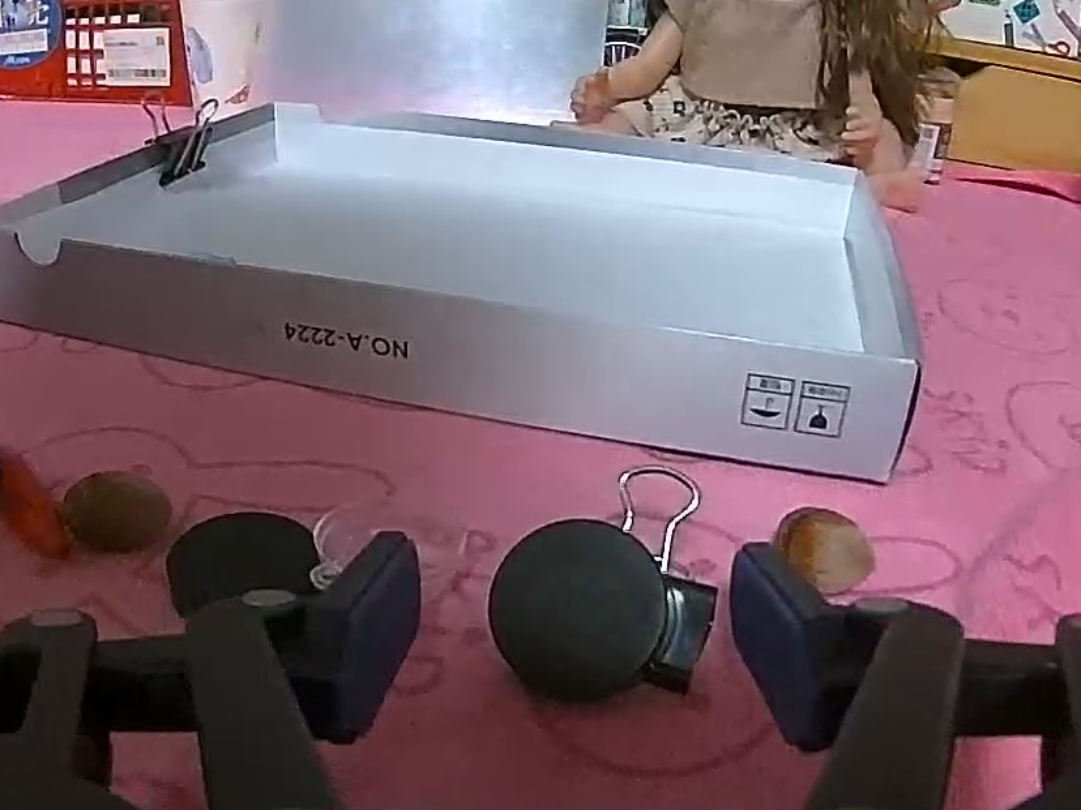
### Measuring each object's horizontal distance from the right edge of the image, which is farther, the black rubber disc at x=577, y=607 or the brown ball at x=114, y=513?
the brown ball

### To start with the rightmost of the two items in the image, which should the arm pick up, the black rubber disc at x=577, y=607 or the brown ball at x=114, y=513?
the black rubber disc

